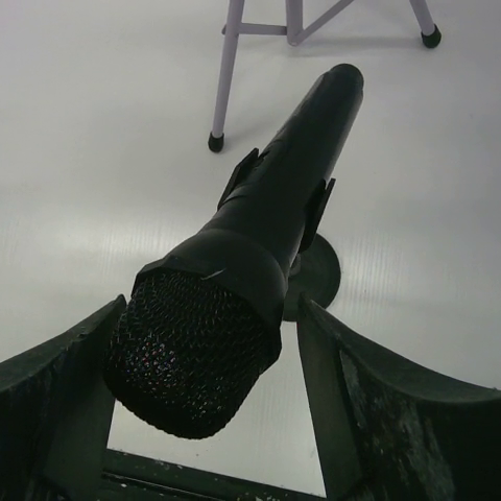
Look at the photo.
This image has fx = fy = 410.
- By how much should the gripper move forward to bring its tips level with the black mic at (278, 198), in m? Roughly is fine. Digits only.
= 0.03
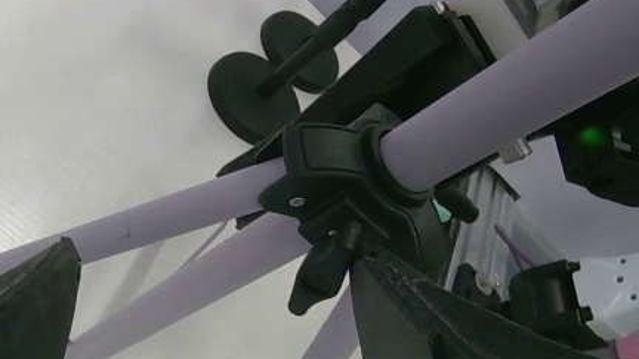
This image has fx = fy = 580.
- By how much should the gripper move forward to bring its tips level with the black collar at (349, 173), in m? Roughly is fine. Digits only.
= 0.02
